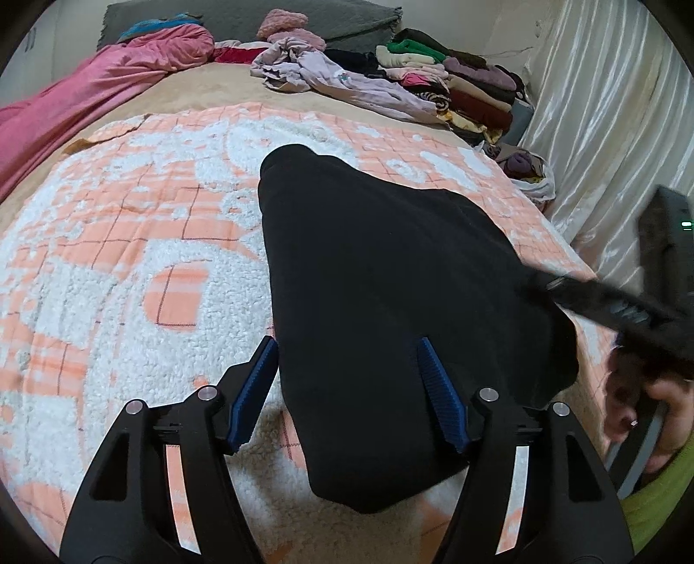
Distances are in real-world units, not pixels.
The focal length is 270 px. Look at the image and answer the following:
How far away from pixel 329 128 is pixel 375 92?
1.203 feet

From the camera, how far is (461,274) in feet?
0.511

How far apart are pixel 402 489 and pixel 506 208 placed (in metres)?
0.470

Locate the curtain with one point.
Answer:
(607,130)

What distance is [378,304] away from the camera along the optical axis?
12.5 cm

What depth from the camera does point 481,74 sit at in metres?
1.196

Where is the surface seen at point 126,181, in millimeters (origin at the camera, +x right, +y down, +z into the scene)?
(-251, -108, 211)

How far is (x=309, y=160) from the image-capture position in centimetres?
19.5

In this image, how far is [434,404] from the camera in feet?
0.279

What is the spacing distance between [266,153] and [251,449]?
0.317 meters

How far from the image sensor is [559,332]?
145mm

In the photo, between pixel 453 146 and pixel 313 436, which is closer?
pixel 313 436

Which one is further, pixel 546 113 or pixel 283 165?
pixel 546 113

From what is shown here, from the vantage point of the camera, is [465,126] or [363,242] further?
[465,126]

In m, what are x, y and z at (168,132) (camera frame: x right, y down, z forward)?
(-0.283, -0.230, 0.308)

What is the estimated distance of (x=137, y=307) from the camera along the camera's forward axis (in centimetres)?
13.7

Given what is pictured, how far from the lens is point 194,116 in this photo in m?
0.367

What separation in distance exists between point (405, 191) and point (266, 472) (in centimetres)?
21.9
